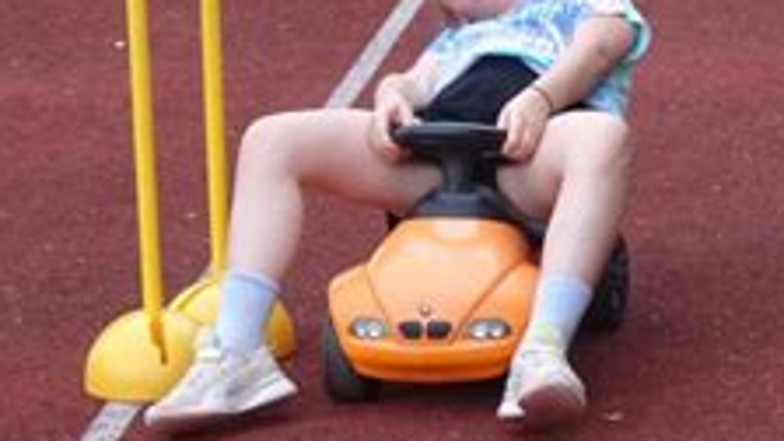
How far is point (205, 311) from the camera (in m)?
5.039
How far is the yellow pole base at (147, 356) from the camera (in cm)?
488.3
